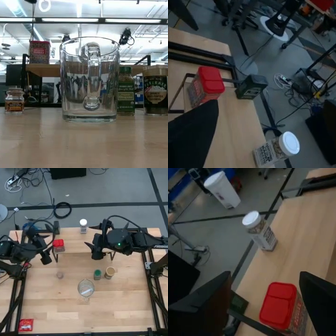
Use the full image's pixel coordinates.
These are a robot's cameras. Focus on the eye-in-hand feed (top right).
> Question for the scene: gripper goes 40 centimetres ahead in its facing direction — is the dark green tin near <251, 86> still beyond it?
no
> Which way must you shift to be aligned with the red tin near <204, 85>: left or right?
left
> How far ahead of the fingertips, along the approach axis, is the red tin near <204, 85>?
203 millimetres
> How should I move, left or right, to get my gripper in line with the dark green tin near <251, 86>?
left
